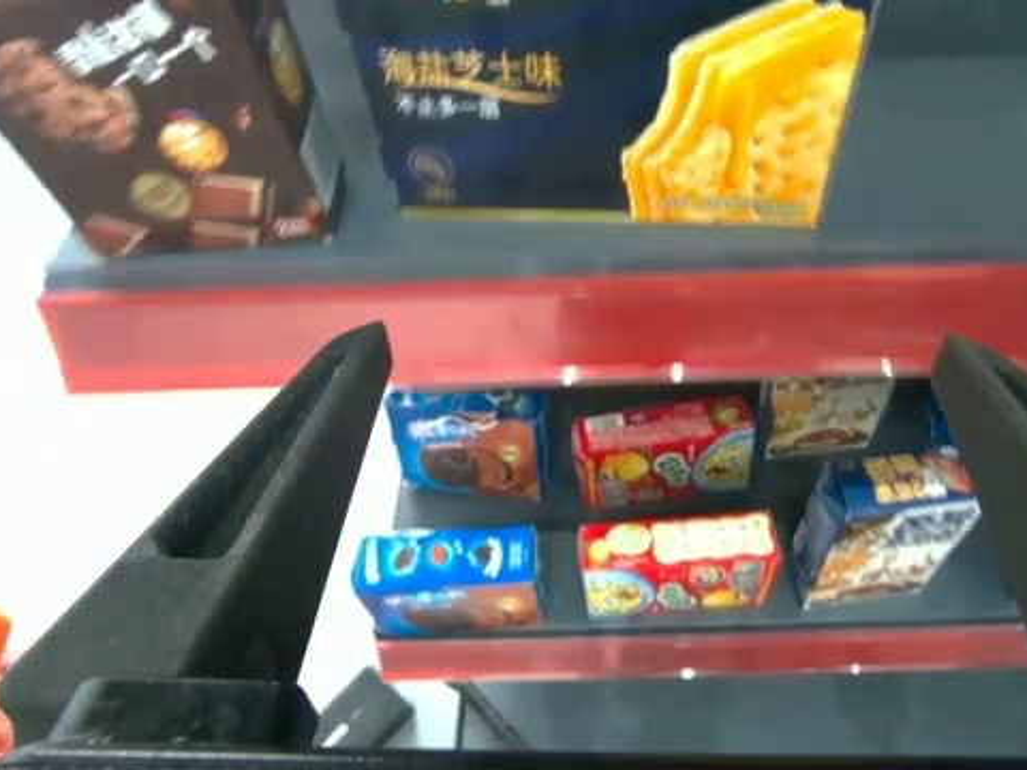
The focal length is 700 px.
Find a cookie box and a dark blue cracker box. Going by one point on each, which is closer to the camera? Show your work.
Cookie box: pixel (465, 435), depth ≈ 57.9 cm
Dark blue cracker box: pixel (446, 580), depth ≈ 49.7 cm
Compare the depths: 49.7 < 57.9
Closer to the camera: dark blue cracker box
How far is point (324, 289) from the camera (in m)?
0.248
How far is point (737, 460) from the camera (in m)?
0.595
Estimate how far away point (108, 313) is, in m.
0.249
